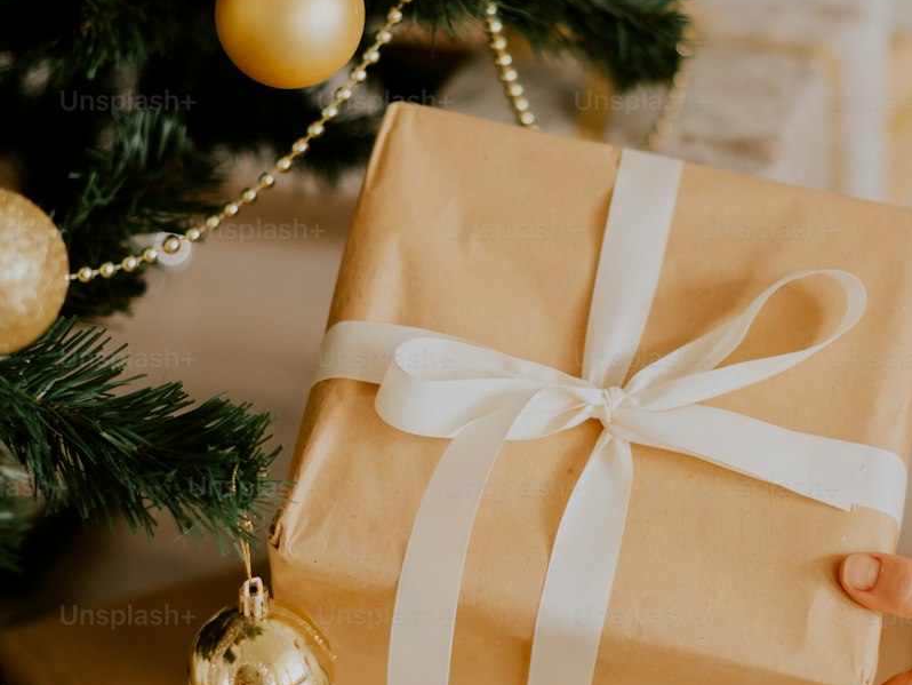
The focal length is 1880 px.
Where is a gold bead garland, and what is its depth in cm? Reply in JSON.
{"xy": [334, 111], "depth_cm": 81.4}
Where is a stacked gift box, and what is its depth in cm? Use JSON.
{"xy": [757, 89], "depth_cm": 127.1}
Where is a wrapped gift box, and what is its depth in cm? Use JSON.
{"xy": [688, 517], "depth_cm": 75.4}
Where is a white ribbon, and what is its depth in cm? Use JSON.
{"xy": [605, 485], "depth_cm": 75.3}
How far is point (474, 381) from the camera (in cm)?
75.6
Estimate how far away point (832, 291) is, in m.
0.781
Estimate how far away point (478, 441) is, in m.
0.751
